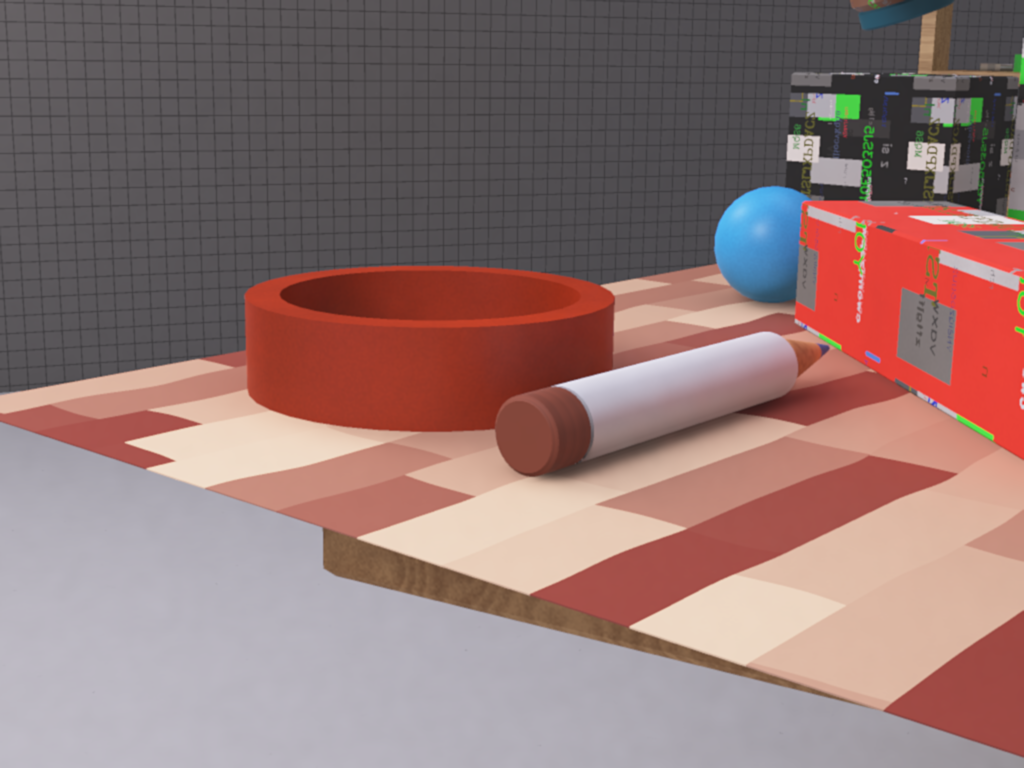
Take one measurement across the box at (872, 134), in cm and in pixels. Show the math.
True size ≈ 9.4 cm
Edges: (789, 128), (1012, 146)
Size in pixels = √((1012 - 789)² + (146 - 128)²) = 224 px
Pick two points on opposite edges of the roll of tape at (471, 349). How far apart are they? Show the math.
True size ≈ 8.9 cm
Edges: (246, 349), (612, 349)
Size in pixels = 612 - 246 = 366 px
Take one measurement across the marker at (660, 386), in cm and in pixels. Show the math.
True size ≈ 1.7 cm
Edges: (652, 360), (674, 431)
Size in pixels = √((674 - 652)² + (431 - 360)²) = 74 px
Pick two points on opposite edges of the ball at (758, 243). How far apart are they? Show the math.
True size ≈ 3.8 cm
Edges: (750, 298), (768, 187)
Size in pixels = √((768 - 750)² + (298 - 187)²) = 112 px
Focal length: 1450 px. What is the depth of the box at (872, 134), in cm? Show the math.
Depth = focal length · true size / size in pixels = 1450 · 9.4 / 224 = 60.8 cm
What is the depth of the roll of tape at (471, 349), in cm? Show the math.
Depth = focal length · true size / size in pixels = 1450 · 8.9 / 366 = 35.3 cm
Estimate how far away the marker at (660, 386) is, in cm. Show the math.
Depth = focal length · true size / size in pixels = 1450 · 1.7 / 74 = 33.3 cm
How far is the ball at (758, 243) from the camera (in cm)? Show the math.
Depth = focal length · true size / size in pixels = 1450 · 3.8 / 112 = 49.2 cm
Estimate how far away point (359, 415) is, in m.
0.330
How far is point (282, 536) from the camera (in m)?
2.121
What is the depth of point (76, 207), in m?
2.933
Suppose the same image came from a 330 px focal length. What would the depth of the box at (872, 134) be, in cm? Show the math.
Depth = focal length · true size / size in pixels = 330 · 9.4 / 224 = 13.8 cm
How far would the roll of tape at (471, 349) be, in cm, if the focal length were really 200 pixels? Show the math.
Depth = focal length · true size / size in pixels = 200 · 8.9 / 366 = 4.9 cm
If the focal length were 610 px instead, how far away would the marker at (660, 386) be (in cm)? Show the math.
Depth = focal length · true size / size in pixels = 610 · 1.7 / 74 = 14.0 cm
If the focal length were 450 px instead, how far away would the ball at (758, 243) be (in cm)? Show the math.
Depth = focal length · true size / size in pixels = 450 · 3.8 / 112 = 15.3 cm
